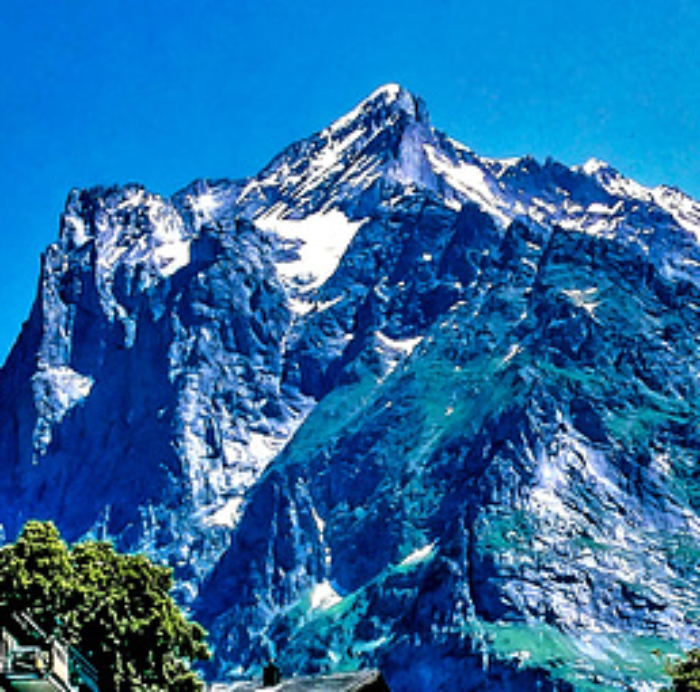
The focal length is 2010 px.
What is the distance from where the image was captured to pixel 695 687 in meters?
26.5

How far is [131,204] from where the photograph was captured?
3560cm

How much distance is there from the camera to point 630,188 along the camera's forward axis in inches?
1708

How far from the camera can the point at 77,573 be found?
46852 mm

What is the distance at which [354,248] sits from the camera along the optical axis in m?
76.4

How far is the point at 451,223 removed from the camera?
218 ft

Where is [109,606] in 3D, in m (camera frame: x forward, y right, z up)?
(46.35, -5.50, -5.98)

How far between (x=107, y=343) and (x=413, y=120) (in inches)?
1874

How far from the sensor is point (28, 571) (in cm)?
4656

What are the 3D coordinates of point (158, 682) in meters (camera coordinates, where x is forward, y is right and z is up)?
(46.20, -4.39, -7.73)

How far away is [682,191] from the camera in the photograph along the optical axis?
24.7 metres

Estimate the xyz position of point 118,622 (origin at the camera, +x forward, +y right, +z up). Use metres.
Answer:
(46.38, -5.32, -6.37)

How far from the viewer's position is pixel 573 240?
2702 inches
